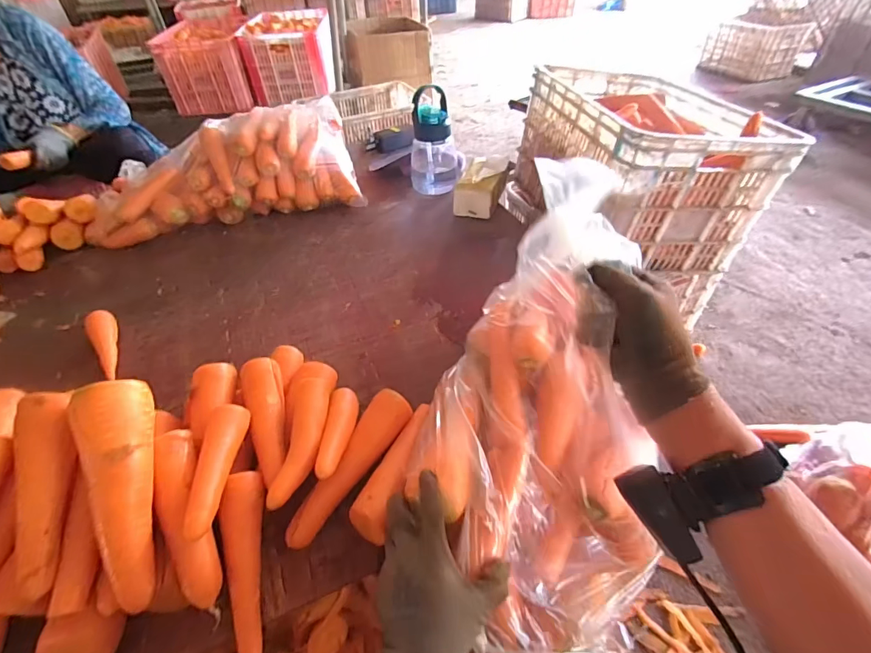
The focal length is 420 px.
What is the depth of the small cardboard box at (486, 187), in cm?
97.2
